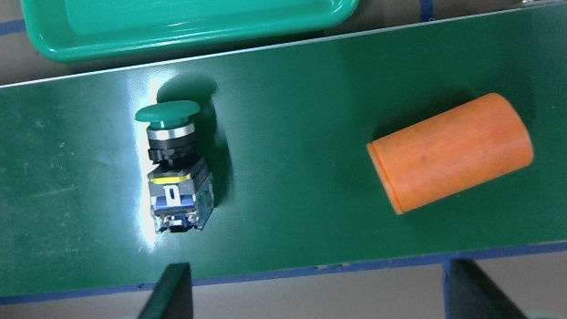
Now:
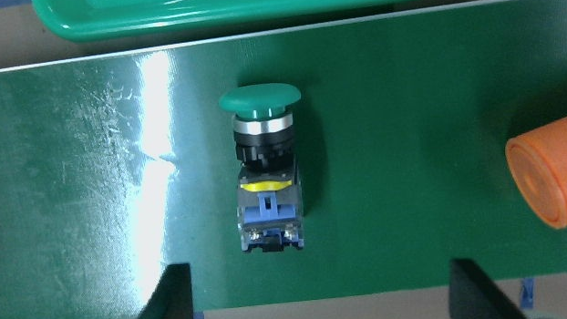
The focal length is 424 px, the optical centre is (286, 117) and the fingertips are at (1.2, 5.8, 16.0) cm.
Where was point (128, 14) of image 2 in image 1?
[103, 40]
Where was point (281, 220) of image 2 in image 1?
[182, 207]
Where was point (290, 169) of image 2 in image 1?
[191, 167]
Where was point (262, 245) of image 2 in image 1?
[171, 227]
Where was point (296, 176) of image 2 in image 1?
[199, 173]
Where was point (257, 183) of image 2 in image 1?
[161, 178]
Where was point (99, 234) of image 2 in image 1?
[54, 221]
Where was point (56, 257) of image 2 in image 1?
[20, 240]
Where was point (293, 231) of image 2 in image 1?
[194, 217]
